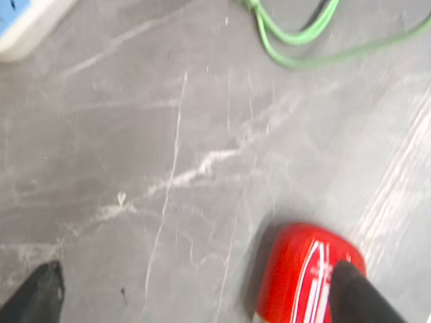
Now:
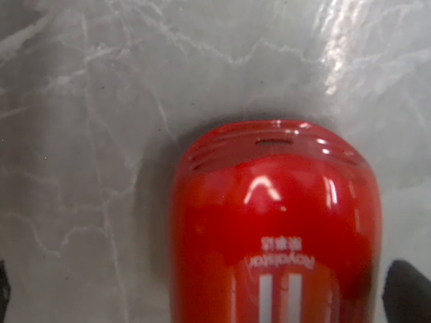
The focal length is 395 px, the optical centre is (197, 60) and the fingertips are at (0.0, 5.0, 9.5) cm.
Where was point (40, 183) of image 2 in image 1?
[206, 222]
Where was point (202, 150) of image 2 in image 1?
[291, 228]
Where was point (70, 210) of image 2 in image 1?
[213, 243]
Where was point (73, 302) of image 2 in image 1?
[190, 302]
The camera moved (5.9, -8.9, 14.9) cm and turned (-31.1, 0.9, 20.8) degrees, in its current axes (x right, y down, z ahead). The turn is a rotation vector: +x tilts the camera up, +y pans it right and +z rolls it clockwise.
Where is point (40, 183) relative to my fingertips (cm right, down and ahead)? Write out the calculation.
Same point in image 1: (206, 222)
Lens distortion: small
With the camera's turn undone = (206, 222) rotated by (31.1, -0.9, -20.8) degrees = (215, -8)
Disparity in y = -8 − 183 = -191 px
Pixels from centre = -8 − 60 = -68 px
Depth = (focal length × move down − pixels from centre × move ahead) / disparity = (395 × (-8.9) − (-68) × 14.9) / (-191) = (-3515.5 − (-1013.2)) / (-191) = -2502.3 / (-191) = 13.1 cm
Right of the camera ≈ -5.2 cm
Down from the camera ≈ 3.8 cm
Offset = (right, down, depth) − fingertips = (-5.2, 3.8, 13.1) − (0.0, 5.0, 9.5) = (-5.2, -1.2, 3.6) cm
If I closed now, would that point be between the fingertips? no
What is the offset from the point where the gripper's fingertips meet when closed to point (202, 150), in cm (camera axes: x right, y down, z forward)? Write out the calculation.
Same point in image 1: (291, 228)
Lens distortion: small, but non-square pixels can throw off triangulation
Depth by eye ≈ 10.3 cm
Right of the camera = (x − centre x) × depth / focal length = (202 − 197) × 10.3 / 395 = 0.1 cm
Down from the camera = (y − centre y) × depth / focal length = (150 − 60) × 10.3 / 395 = 2.3 cm
Offset = (right, down, depth) − fingertips = (0.1, 2.3, 10.3) − (0.0, 5.0, 9.5) = (0.1, -2.7, 0.8) cm
If I closed now, would that point be between the fingertips? no
